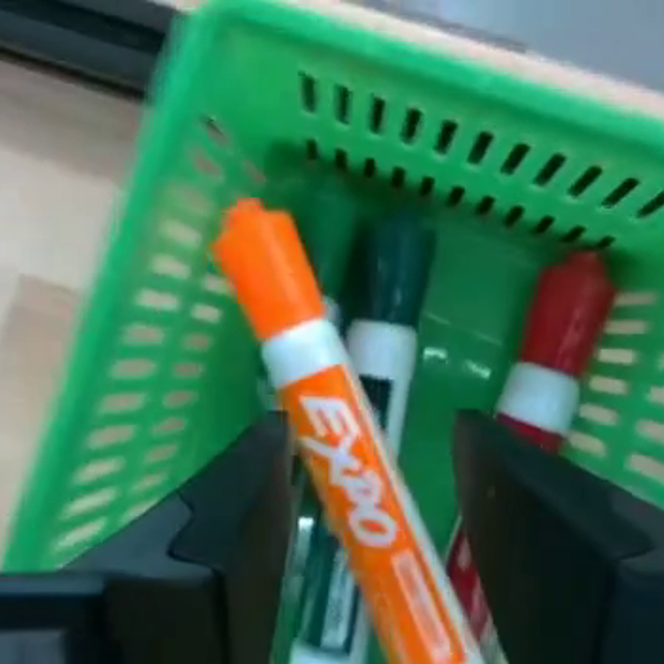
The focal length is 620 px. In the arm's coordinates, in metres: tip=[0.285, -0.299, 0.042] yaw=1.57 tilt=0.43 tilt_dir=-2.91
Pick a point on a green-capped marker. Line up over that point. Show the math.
Green-capped marker: at (386, 306)
Where the gripper would land: (384, 434)
Offset right in the picture ≈ 0.000 m
Offset up in the picture ≈ 0.027 m
Picture right, in the arm's axes = (cos(yaw), sin(yaw)) = (cos(1.57), sin(1.57)) = (0.001, 1.000)
Picture up, in the arm's axes = (-sin(yaw), cos(yaw)) = (-1.000, 0.001)
Move = offset right * picture right + offset up * picture up = 0.000 * (0.001, 1.000) + 0.027 * (-1.000, 0.001) = (-0.027, 0.000) m
Target = tip + move = (0.285, -0.299) + (-0.027, 0.000) = (0.258, -0.299) m
Distance to move = sqrt((-0.027)^2 + 0.000^2) = 0.027 m
Lined up before moving (within 0.02 m)? 0.027 >= 0.02, so no
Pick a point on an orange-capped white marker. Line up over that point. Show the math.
Orange-capped white marker: at (338, 456)
Where the gripper would land: (384, 434)
Offset right in the picture ≈ -0.009 m
Offset up in the picture ≈ -0.005 m
Picture right, in the arm's axes = (cos(yaw), sin(yaw)) = (cos(1.57), sin(1.57)) = (0.001, 1.000)
Picture up, in the arm's axes = (-sin(yaw), cos(yaw)) = (-1.000, 0.001)
Move = offset right * picture right + offset up * picture up = -0.009 * (0.001, 1.000) + (-0.005) * (-1.000, 0.001) = (0.005, -0.009) m
Target = tip + move = (0.285, -0.299) + (0.005, -0.009) = (0.290, -0.308) m
Distance to move = sqrt(0.005^2 + (-0.009)^2) = 0.010 m
Lined up before moving (within 0.02 m)? 0.010 < 0.02, so yes
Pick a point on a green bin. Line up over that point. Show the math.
Green bin: at (480, 78)
Where the gripper would land: (384, 434)
Offset right in the picture ≈ 0.016 m
Offset up in the picture ≈ 0.060 m
Picture right, in the arm's axes = (cos(yaw), sin(yaw)) = (cos(1.57), sin(1.57)) = (0.001, 1.000)
Picture up, in the arm's axes = (-sin(yaw), cos(yaw)) = (-1.000, 0.001)
Move = offset right * picture right + offset up * picture up = 0.016 * (0.001, 1.000) + 0.060 * (-1.000, 0.001) = (-0.060, 0.016) m
Target = tip + move = (0.285, -0.299) + (-0.060, 0.016) = (0.225, -0.283) m
Distance to move = sqrt((-0.060)^2 + 0.016^2) = 0.062 m
Lined up before moving (within 0.02 m)? 0.062 >= 0.02, so no
